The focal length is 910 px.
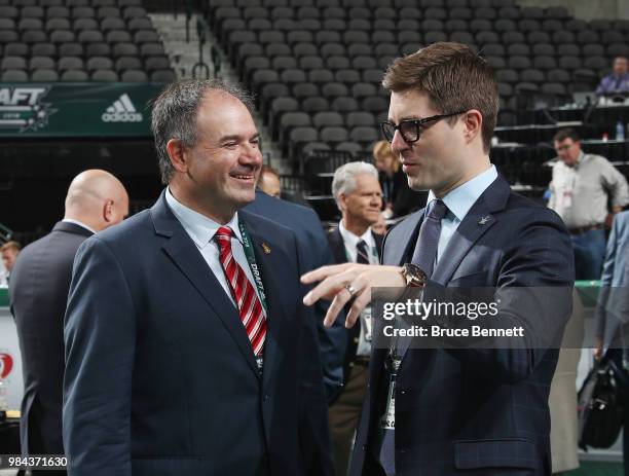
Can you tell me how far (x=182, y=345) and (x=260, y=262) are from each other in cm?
34

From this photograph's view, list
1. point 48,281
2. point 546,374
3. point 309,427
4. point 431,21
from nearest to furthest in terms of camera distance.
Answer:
point 546,374
point 309,427
point 48,281
point 431,21

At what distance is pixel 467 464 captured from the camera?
1.88 meters

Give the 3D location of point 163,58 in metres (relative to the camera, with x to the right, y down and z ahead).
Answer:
(-2.22, -2.65, 13.34)

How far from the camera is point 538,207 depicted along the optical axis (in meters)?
1.94

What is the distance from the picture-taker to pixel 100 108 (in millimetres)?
11367

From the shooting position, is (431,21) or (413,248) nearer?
(413,248)

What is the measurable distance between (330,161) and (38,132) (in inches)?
145

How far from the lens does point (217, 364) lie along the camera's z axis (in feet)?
6.73

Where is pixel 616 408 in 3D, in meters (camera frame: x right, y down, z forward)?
(1.22, 0.69, 3.67)

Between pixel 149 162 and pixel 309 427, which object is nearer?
pixel 309 427

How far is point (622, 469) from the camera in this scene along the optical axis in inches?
152

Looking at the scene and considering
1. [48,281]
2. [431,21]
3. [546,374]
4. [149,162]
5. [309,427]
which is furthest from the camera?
[431,21]

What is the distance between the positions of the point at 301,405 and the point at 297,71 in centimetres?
1174

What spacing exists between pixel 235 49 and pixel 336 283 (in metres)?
13.5

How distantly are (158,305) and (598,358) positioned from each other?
2.68 m

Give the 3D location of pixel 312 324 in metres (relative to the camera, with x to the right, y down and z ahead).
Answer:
(0.00, 0.22, 2.35)

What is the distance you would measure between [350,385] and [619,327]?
1712 millimetres

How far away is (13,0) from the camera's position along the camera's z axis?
1512 centimetres

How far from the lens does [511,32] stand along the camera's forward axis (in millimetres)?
15867

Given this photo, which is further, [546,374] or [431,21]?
[431,21]

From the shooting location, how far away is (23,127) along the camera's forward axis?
11.2 meters

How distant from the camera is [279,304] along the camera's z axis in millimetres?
2217
